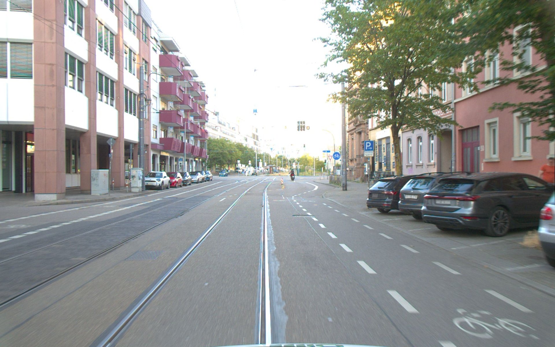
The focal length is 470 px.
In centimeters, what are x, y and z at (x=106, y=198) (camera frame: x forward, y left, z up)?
(2668, 1004, -152)

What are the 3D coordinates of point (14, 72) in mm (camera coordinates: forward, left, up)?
(24473, 14030, 4923)

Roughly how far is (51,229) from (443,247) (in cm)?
1009

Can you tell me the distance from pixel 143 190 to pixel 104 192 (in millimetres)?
5960

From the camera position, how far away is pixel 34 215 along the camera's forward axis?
16.9 meters

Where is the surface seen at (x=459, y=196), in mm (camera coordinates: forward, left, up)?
(11278, -4283, -593)

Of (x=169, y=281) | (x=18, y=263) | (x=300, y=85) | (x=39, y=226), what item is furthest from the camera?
(x=300, y=85)

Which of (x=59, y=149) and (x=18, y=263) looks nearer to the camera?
(x=18, y=263)

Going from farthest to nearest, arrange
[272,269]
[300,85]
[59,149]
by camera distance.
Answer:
[300,85] > [59,149] > [272,269]

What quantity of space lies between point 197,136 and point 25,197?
42.3 m

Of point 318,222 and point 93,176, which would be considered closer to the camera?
point 318,222

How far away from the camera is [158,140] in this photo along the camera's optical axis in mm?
48168

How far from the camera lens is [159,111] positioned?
48.4 meters

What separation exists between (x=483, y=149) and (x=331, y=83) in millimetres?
8990

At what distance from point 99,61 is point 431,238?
88.4ft

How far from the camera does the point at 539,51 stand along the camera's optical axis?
8435 millimetres

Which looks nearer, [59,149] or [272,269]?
[272,269]

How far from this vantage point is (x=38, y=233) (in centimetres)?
1191

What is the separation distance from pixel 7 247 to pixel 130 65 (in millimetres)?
32636

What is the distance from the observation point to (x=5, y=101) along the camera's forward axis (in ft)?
79.4

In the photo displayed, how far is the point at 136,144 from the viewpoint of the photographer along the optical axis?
41368mm

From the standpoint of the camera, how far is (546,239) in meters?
7.28

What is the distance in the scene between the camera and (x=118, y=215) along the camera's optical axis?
16.5 metres
